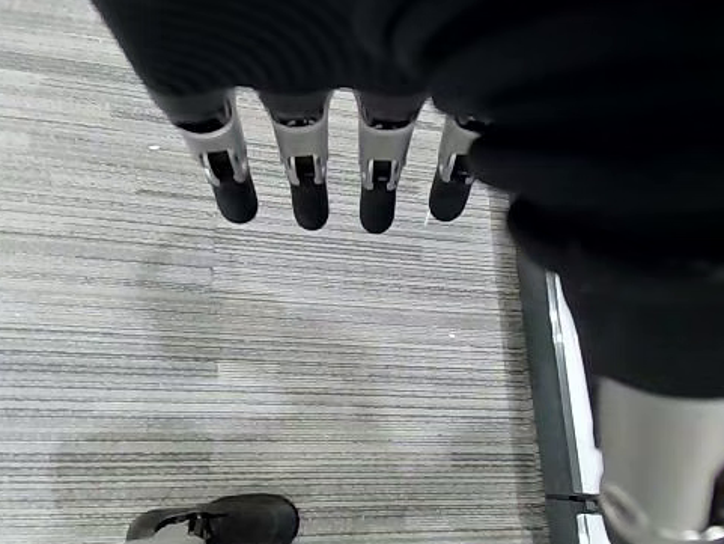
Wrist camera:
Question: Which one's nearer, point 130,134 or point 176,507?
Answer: Point 176,507.

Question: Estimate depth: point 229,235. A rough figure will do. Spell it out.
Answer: Sixty-six centimetres.

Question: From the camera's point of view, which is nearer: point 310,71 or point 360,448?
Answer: Point 310,71.

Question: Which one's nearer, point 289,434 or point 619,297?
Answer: Point 619,297.

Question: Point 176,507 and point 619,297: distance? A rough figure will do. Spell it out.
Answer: Fifty-nine centimetres.

